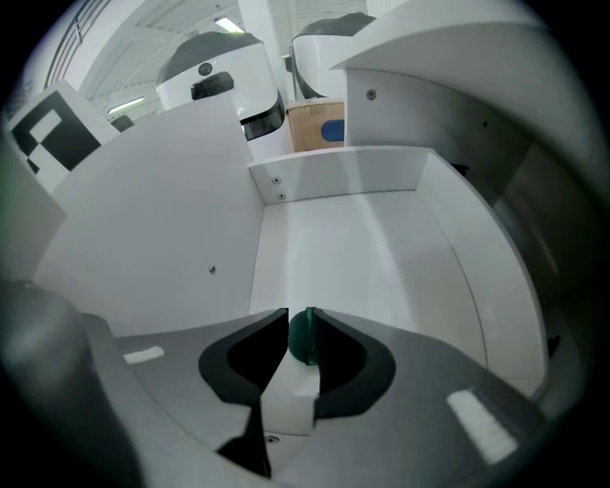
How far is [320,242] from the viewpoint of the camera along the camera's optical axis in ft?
0.648

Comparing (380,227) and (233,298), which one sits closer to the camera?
(233,298)

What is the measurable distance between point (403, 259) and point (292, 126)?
45.2cm

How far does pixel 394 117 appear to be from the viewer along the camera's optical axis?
14.7 centimetres

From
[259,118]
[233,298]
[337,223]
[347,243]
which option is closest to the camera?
[233,298]

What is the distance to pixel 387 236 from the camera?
0.601 feet

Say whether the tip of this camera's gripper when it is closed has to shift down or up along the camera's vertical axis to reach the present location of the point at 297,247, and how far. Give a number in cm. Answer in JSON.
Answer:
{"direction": "up", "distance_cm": 4.2}

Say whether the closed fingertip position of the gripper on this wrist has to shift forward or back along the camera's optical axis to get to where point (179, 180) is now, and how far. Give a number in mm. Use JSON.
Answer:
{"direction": "back", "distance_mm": 25}

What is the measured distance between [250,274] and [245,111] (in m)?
0.639

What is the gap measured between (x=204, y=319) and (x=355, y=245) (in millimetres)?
183

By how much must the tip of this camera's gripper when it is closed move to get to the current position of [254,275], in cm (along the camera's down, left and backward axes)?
(-0.4, 5.7, -7.8)

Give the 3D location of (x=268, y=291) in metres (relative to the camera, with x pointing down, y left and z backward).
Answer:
(0.064, 0.042, -0.170)

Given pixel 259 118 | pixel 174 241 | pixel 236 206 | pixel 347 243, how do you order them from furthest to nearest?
1. pixel 259 118
2. pixel 347 243
3. pixel 236 206
4. pixel 174 241

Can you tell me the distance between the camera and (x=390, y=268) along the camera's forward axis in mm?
159

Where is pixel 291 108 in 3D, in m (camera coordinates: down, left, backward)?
(-0.381, 0.031, -0.330)

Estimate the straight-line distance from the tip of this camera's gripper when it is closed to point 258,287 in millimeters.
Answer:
84

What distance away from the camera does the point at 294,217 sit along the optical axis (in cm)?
23.1

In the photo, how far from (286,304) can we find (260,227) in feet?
0.418

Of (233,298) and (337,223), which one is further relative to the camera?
(337,223)

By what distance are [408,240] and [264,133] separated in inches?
26.26

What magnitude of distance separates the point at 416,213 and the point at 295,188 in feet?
0.668

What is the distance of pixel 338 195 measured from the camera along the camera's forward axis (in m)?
0.242

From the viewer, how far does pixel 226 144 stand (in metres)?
0.142

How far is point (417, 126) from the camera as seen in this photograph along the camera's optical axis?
14.9 centimetres

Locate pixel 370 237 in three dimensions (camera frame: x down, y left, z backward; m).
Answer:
(-0.002, -0.094, -0.188)

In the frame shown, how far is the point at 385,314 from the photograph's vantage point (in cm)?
13.3
